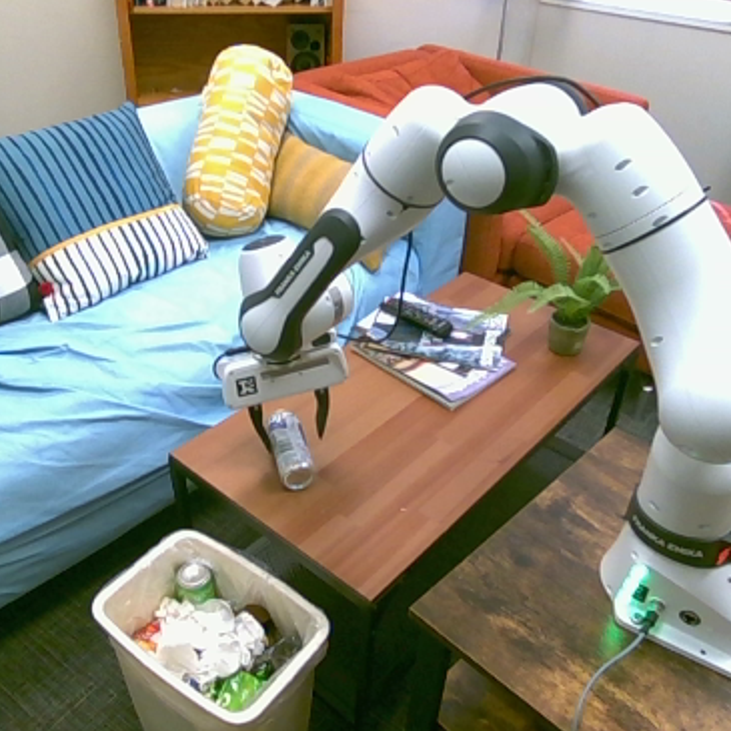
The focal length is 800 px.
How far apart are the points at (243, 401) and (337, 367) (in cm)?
15.6
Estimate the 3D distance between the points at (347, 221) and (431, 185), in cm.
10.5
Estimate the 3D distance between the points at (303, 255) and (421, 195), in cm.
16.2
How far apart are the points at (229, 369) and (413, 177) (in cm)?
45.2
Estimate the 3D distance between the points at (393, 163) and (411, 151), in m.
0.027
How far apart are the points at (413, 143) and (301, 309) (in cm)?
25.3
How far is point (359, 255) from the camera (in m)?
0.956
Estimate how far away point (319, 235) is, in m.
0.951
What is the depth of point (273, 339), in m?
1.036
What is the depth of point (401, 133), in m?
0.876
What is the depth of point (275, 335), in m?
1.032
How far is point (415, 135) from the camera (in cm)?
86.4
